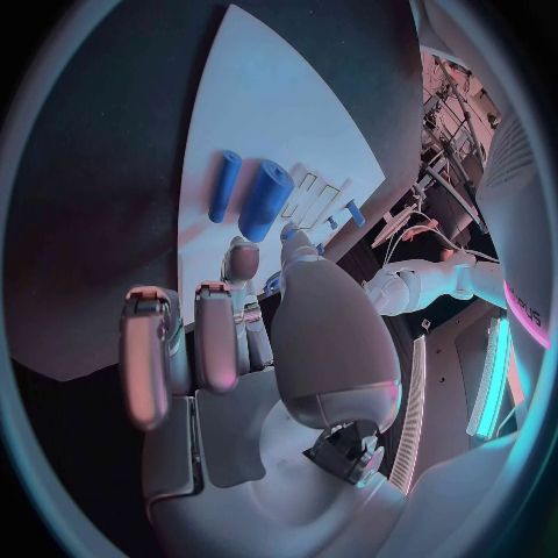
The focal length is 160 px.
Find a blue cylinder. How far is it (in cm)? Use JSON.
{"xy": [272, 186], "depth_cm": 11.1}
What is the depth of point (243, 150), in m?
0.105
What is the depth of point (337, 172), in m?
0.187
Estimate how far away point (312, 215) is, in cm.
20.9
